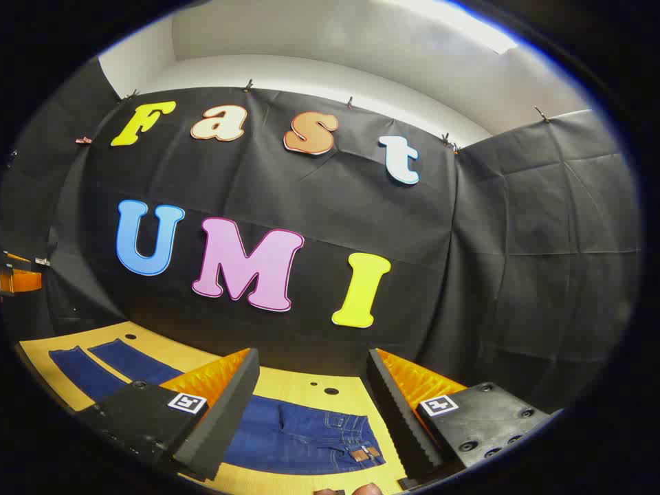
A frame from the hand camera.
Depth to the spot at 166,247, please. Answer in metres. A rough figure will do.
0.63
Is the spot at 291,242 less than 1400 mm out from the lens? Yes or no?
Yes.
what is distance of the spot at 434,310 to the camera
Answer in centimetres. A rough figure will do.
84
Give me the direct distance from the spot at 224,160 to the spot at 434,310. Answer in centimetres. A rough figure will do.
109
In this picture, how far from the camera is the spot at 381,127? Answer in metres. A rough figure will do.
0.84
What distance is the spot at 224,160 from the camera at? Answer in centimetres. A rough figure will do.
69
